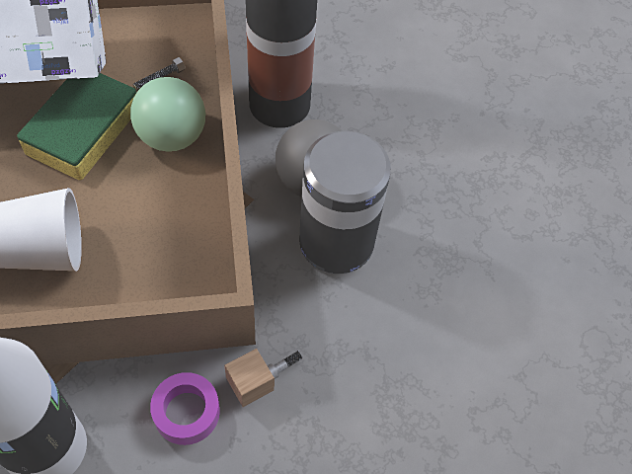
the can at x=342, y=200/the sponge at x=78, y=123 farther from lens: The sponge.
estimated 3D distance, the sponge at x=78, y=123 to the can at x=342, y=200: 27.7 cm.
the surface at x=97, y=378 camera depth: 63.9 cm.
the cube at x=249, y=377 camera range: 61.6 cm.
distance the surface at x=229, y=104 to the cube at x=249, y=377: 23.4 cm.
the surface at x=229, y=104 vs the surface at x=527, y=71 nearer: The surface at x=229, y=104.
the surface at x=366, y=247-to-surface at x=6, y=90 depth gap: 10.7 cm.
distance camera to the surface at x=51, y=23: 67.8 cm.
